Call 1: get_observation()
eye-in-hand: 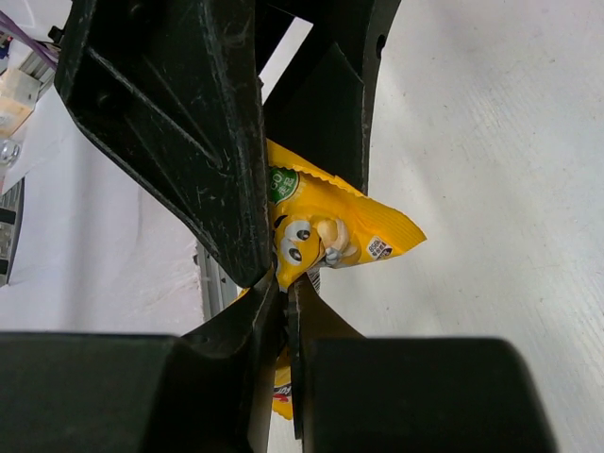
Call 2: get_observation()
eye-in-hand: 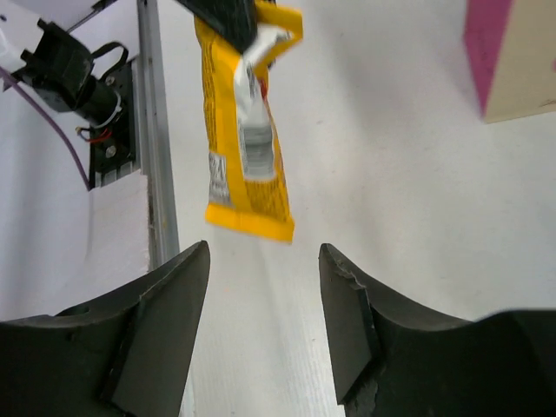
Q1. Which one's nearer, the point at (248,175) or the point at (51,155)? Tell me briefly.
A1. It looks like the point at (248,175) is nearer.

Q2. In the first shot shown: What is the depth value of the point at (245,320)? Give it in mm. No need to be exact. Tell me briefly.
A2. It's about 89 mm away.

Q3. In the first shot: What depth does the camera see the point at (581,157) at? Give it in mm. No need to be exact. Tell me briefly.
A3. Roughly 216 mm.

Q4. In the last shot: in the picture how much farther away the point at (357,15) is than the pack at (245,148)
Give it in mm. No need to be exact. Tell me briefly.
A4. The point at (357,15) is farther by 244 mm.

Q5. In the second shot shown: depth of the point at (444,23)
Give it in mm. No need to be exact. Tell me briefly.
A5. 370 mm from the camera.

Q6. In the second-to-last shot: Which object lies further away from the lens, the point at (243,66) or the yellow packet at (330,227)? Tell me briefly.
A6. The yellow packet at (330,227) is farther.

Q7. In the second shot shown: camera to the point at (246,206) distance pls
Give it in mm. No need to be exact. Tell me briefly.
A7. Approximately 199 mm.

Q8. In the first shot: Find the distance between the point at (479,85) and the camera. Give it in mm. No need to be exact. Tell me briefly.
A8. 263 mm.

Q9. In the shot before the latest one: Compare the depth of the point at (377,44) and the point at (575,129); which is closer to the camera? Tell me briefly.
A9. The point at (377,44) is closer.

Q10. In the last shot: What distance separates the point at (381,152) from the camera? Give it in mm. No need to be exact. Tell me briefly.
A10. Its depth is about 348 mm.

